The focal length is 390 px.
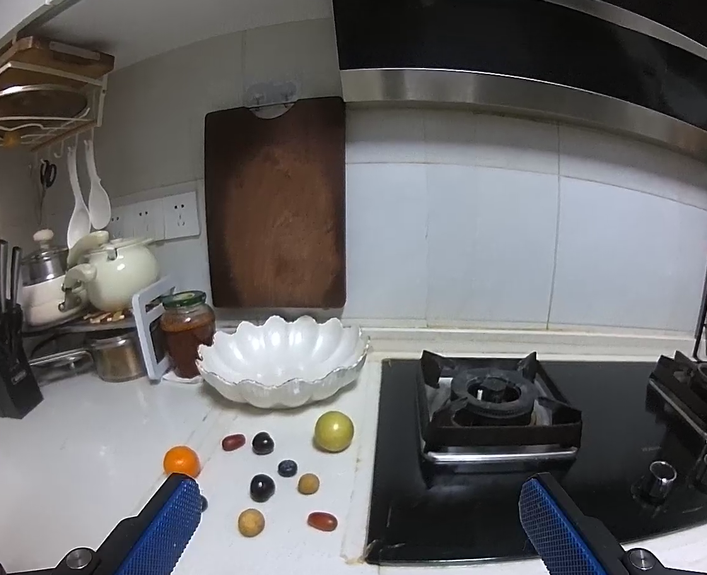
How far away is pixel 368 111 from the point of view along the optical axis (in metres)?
0.657

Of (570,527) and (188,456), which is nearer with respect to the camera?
(570,527)

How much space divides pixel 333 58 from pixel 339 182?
24.8cm

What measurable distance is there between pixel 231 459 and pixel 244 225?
1.414ft

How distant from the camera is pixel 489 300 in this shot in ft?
2.362

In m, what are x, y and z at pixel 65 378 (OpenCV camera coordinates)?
(-0.628, 0.164, 0.660)

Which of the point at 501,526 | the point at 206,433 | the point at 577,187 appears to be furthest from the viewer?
the point at 577,187

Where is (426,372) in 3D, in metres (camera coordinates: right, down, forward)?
(0.110, 0.126, 0.568)

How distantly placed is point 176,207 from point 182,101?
0.226m

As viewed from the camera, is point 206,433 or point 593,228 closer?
point 206,433

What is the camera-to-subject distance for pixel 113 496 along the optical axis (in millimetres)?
348

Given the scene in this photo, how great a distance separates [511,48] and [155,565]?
670mm

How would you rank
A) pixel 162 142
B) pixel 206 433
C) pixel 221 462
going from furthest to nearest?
pixel 162 142, pixel 206 433, pixel 221 462

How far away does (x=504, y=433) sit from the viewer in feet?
1.302

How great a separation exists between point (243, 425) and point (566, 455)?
0.433m

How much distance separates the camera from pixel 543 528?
0.262 feet

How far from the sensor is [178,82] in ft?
2.192

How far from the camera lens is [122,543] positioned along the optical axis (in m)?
0.061

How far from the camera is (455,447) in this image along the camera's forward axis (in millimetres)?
413

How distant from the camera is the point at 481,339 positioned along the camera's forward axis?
72.5cm

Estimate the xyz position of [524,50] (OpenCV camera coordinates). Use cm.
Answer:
(25.4, -38.1, 48.0)

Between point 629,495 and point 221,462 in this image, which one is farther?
point 221,462

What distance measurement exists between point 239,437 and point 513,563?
35.8 cm
